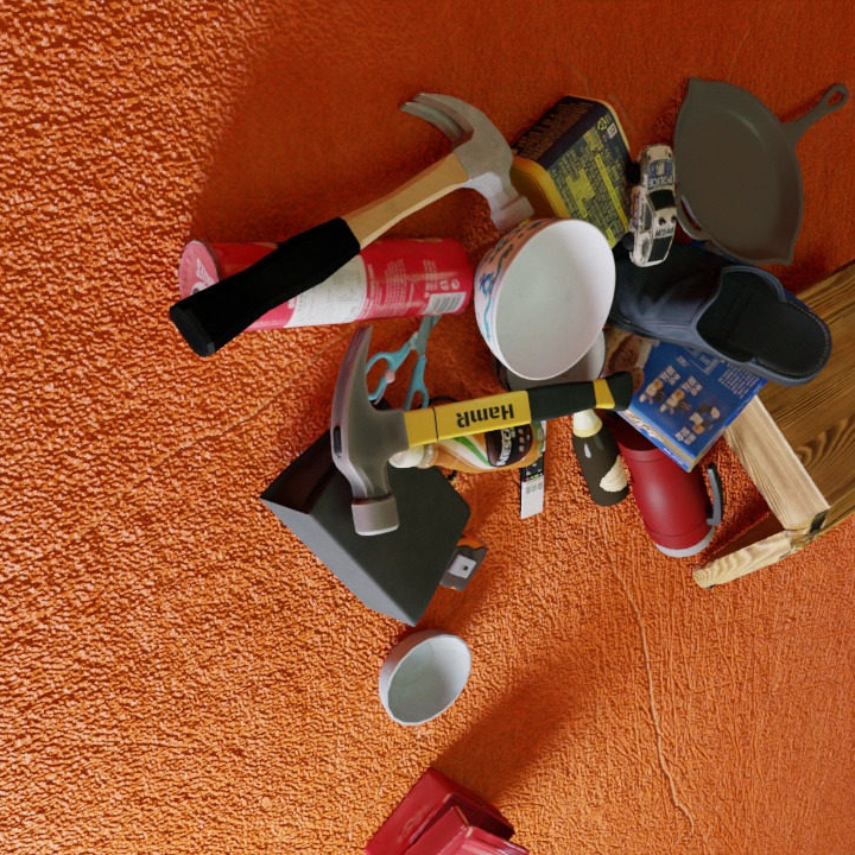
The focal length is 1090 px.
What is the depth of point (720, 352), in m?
1.107
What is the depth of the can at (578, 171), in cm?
101.1
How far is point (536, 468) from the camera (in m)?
1.148
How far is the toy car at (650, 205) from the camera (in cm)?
101.2
